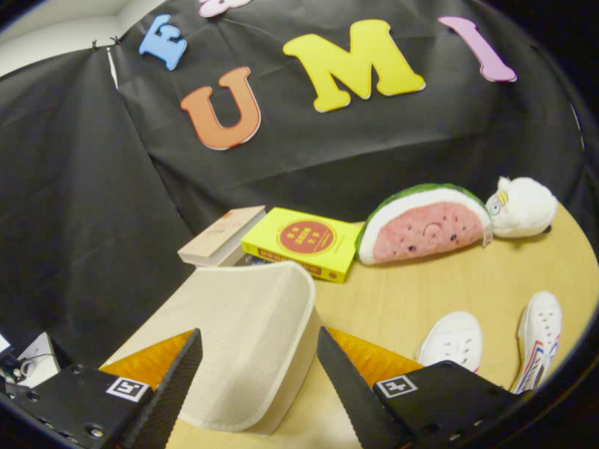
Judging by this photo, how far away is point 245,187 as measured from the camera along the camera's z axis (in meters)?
0.872

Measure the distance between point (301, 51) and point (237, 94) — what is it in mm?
298

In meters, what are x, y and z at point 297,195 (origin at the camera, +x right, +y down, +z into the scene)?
(-0.006, -0.116, 0.822)

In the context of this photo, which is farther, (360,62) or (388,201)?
(360,62)

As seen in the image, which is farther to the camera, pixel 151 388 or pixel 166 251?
pixel 166 251

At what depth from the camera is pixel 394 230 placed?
0.441 metres

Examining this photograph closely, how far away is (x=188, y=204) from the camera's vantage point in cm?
99.7

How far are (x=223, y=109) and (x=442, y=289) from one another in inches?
35.66

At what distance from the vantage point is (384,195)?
0.718 m

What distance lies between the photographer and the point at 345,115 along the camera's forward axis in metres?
0.643

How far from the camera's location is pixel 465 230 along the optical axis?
39.6cm

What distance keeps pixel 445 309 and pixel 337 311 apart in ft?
0.643

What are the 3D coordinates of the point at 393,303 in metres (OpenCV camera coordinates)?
(0.168, 0.154, 0.371)

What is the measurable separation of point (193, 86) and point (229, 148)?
1.170ft

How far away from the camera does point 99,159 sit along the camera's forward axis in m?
0.688

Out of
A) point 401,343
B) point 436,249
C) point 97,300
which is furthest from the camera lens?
point 97,300

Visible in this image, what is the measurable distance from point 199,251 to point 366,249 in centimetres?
40.4

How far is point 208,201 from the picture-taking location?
3.165 feet

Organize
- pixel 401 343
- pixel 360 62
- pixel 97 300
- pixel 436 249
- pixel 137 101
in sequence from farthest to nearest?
pixel 137 101 > pixel 97 300 > pixel 360 62 > pixel 436 249 > pixel 401 343

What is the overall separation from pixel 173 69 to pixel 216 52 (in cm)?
24.0

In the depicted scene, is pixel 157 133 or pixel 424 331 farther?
pixel 157 133

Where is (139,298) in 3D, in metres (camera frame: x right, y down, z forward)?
(-0.664, 0.369, 0.798)

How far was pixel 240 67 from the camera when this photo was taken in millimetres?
646
